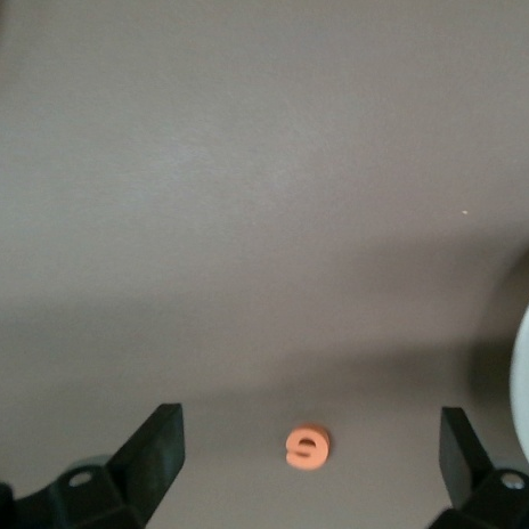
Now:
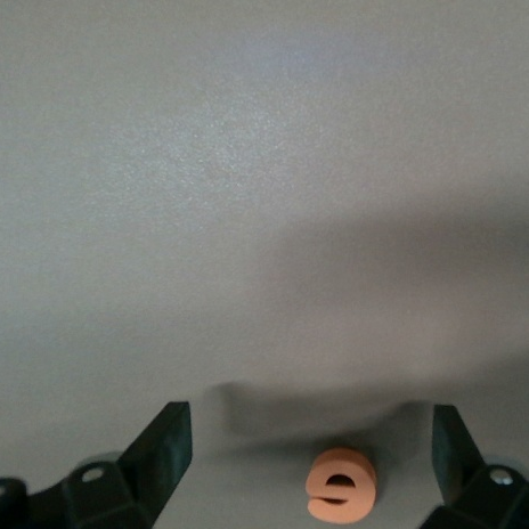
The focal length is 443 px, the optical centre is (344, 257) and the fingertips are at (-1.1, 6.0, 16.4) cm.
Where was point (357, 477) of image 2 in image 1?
[317, 440]
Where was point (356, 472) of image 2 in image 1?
[316, 437]
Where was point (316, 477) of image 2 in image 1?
[292, 439]
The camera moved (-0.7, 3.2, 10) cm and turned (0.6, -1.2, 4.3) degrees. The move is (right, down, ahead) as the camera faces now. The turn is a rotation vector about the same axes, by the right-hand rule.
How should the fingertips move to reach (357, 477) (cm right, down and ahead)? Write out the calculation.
Match in image 1: (317, 440)
Lens distortion: small
Corrected for the turn = (317, 440) rotated by (-0.6, 1.2, -4.3) degrees = (340, 446)
Disparity in y = 446 − 477 = -31 px
Pixels from centre = 446 − 257 = 189 px
Depth = (focal length × move down − pixels from centre × move ahead) / disparity = (443 × 3.2 − 189 × 10) / (-31) = (1417.6 − 1890) / (-31) = -472.4 / (-31) = 15.2 cm
Right of the camera = (x − centre x) × depth / focal length = (357 − 344) × 15.2 / 443 = 0.4 cm
Down from the camera = (y − centre y) × depth / focal length = (477 − 257) × 15.2 / 443 = 7.5 cm
Offset = (right, down, depth) − fingertips = (0.4, 7.5, 15.2) − (-1.1, 6.0, 16.4) = (1.5, 1.5, -1.2) cm
Between the fingers? maybe
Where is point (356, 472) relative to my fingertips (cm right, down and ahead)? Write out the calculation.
Match in image 1: (316, 437)
Lens distortion: small
Corrected for the turn = (316, 437) rotated by (-0.6, 1.2, -4.3) degrees = (339, 444)
Disparity in y = 444 − 472 = -28 px
Pixels from centre = 444 − 257 = 187 px
Depth = (focal length × move down − pixels from centre × move ahead) / disparity = (443 × 3.2 − 187 × 10) / (-28) = (1417.6 − 1870) / (-28) = -452.4 / (-28) = 16.2 cm
Right of the camera = (x − centre x) × depth / focal length = (356 − 344) × 16.2 / 443 = 0.4 cm
Down from the camera = (y − centre y) × depth / focal length = (472 − 257) × 16.2 / 443 = 7.9 cm
Offset = (right, down, depth) − fingertips = (0.4, 7.9, 16.2) − (-1.1, 6.0, 16.4) = (1.5, 1.9, -0.2) cm
Between the fingers? no
